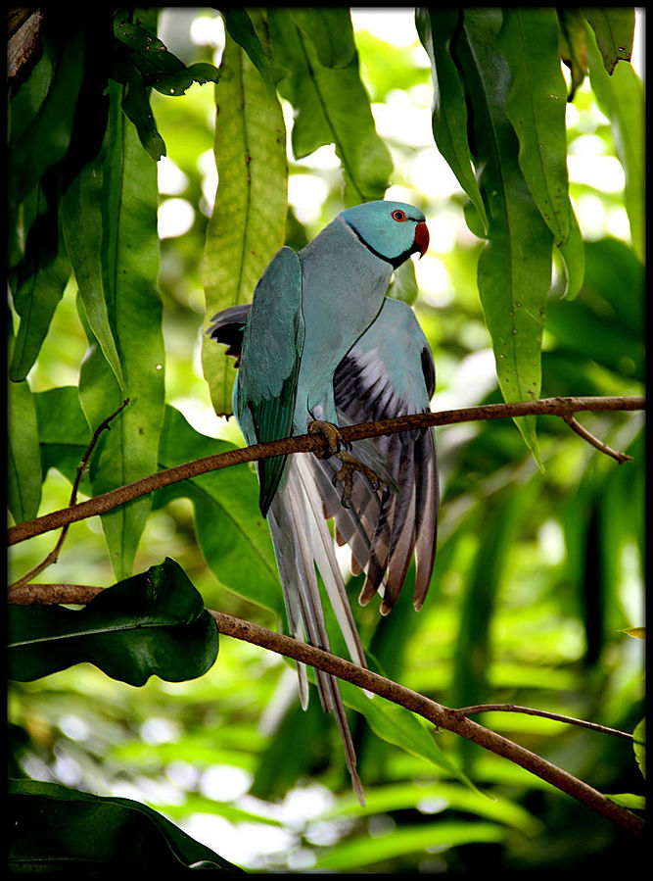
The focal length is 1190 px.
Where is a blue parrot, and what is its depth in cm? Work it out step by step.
Location: (325, 387)
Edges: (335, 220), (359, 799)
Size in pixels = sqrt((359 - 335)**2 + (799 - 220)**2) = 579 px
Real size ~ 37.1 cm
Depth = focal length * real size / size in pixels = 1190 * 37.1 / 579 = 76.3 cm
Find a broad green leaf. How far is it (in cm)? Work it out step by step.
Location: (130, 334)
Edges: (118, 87), (122, 577)
Size in pixels = sqrt((122 - 118)**2 + (577 - 87)**2) = 490 px
Real size ~ 30.1 cm
Depth = focal length * real size / size in pixels = 1190 * 30.1 / 490 = 73.1 cm
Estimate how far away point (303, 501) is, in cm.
77.4
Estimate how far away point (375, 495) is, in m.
0.754
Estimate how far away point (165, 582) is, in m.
0.632
